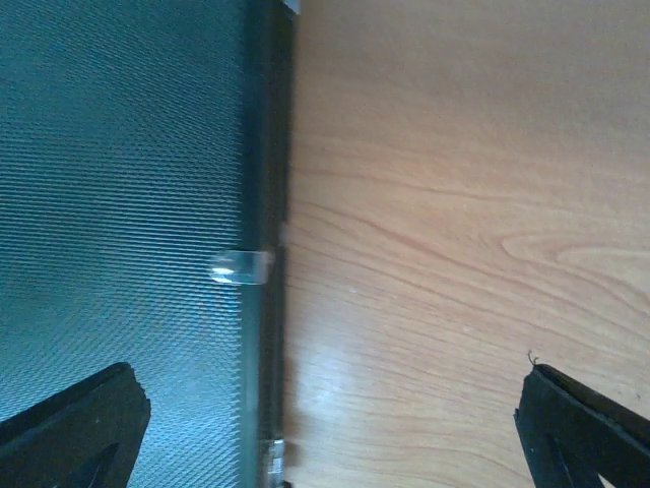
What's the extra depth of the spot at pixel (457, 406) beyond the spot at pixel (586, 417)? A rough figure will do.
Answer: 133 mm
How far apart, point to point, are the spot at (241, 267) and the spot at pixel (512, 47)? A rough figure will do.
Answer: 146 mm
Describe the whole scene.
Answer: A bluish, finely ridged or mesh-like panel fills the left side, bordered by a dark edge with a small shiny, clear-looking piece on it. To the right is a light brown surface with a wood-grain pattern. Two dark gripper fingers reach in from the bottom corners.
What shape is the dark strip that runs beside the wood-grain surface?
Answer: It is a long, narrow, straight bar.
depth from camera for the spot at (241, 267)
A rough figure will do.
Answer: 133 mm
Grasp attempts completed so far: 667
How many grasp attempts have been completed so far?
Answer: 667 grasp attempts
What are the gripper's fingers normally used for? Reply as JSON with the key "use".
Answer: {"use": "grasping and holding objects"}
